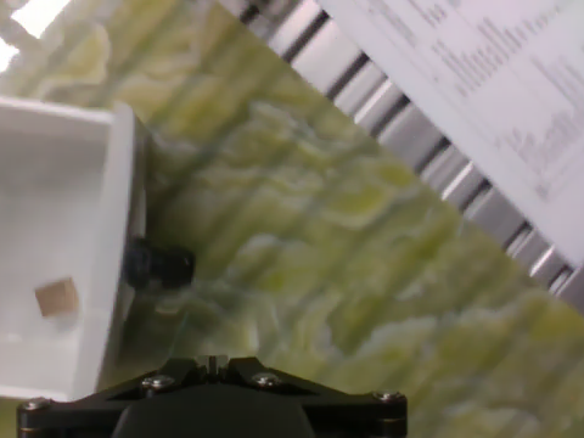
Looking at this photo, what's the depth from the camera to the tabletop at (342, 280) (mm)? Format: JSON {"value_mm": 373}
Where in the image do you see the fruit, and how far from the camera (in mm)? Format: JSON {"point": null, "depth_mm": null}
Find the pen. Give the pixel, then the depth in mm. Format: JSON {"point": null, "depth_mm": null}
